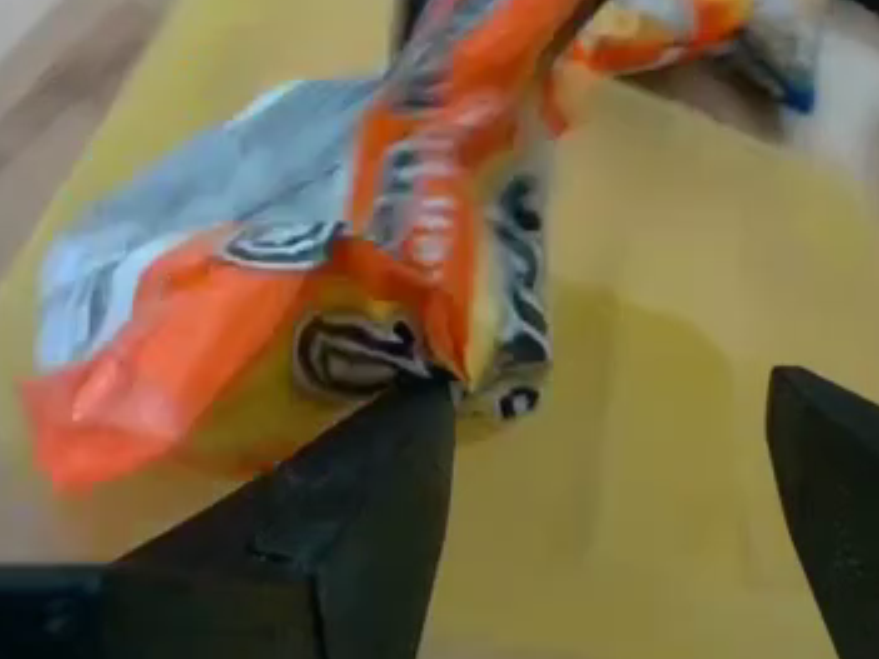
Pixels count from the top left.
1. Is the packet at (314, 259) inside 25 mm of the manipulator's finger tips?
no
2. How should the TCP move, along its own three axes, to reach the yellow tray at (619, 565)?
right 9 mm / down 85 mm / forward 67 mm
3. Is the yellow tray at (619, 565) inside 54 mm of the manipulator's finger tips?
no
